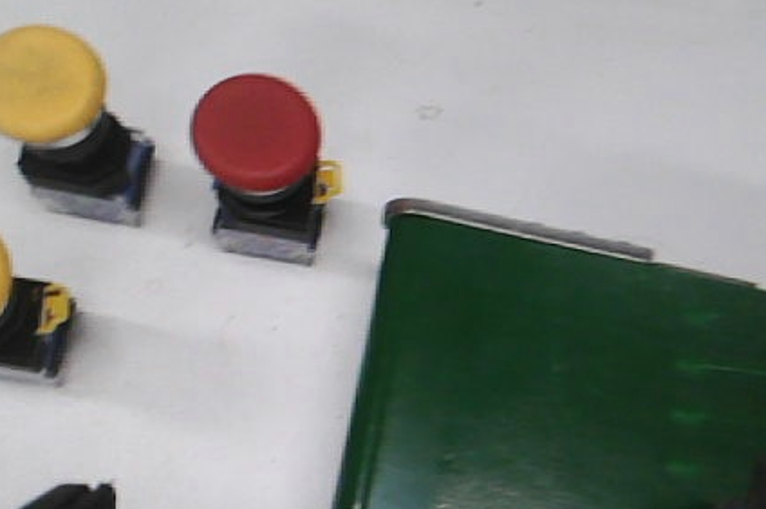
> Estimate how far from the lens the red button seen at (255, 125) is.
26.0 cm
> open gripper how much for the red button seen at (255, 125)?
3.6 cm
